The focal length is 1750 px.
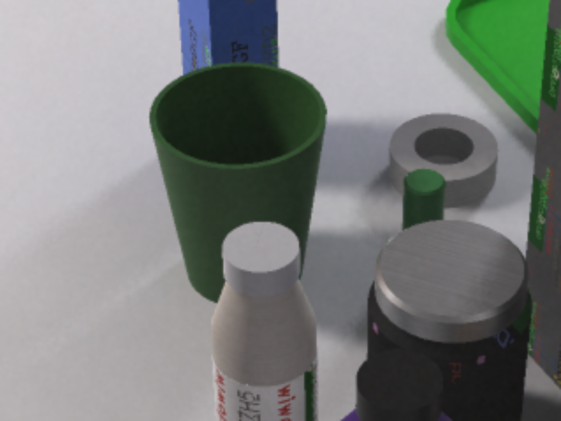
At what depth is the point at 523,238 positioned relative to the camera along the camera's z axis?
35.27 inches

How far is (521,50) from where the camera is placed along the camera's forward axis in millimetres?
1020

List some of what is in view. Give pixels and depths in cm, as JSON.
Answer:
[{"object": "bottle", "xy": [264, 374], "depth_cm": 70.0}]

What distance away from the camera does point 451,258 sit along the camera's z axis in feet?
2.407

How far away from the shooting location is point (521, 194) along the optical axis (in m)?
0.923

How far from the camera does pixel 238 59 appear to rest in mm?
890
